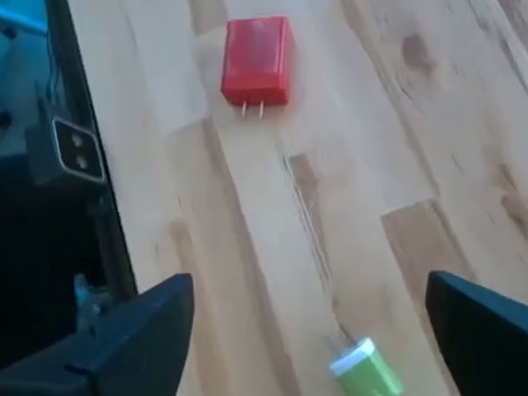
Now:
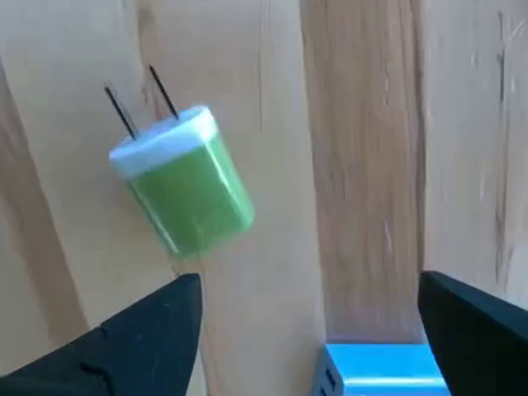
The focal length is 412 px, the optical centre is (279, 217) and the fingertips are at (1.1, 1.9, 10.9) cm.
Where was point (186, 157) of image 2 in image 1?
[361, 363]
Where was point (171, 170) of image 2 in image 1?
[355, 371]
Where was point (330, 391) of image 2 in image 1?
out of view
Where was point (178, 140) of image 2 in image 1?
[356, 355]
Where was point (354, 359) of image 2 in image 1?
out of view
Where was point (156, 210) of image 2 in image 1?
[352, 393]
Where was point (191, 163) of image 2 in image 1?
[363, 366]
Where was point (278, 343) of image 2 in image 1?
out of view
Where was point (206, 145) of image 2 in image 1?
[369, 356]
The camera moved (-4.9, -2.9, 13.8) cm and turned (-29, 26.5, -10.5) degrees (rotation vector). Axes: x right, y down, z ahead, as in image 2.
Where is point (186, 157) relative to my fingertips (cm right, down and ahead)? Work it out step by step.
Match in image 1: (361, 363)
Lens distortion: small
Without the rotation = (361, 363) rotated by (29, -26.5, 10.5) degrees = (156, 141)
Parallax in x = 156 - 186 = -30 px
Pixels from centre = 156 - 279 = -123 px
Depth = (focal length · move right - pixels from centre · move ahead) / parallax = (412 · (-4.9) - (-123) · 13.8) / (-30) = (-2018.8 - (-1697.4)) / (-30) = -321.4 / (-30) = 10.7 cm
Right of the camera = (x - centre x) · depth / focal length = (186 - 279) · 10.7 / 412 = -2.4 cm
Down from the camera = (y - centre y) · depth / focal length = (157 - 217) · 10.7 / 412 = -1.6 cm
From the fingertips = (right, down, depth) - fingertips = (-2.4, -1.6, 10.7) - (1.1, 1.9, 10.9) = (-3.5, -3.5, -0.2) cm
Would closing now pinch that exact spot? no
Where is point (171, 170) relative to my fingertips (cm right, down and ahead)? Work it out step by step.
Match in image 1: (355, 371)
Lens distortion: small, but the point shifts too little to triangulate reliably
Depth ≈ 10.7 cm
Right of the camera = (x - centre x) · depth / focal length = (171 - 279) · 10.7 / 412 = -2.8 cm
Down from the camera = (y - centre y) · depth / focal length = (170 - 217) · 10.7 / 412 = -1.2 cm
From the fingertips = (right, down, depth) - fingertips = (-2.8, -1.2, 10.7) - (1.1, 1.9, 10.9) = (-3.9, -3.1, -0.2) cm
Would closing now pinch that exact spot? no
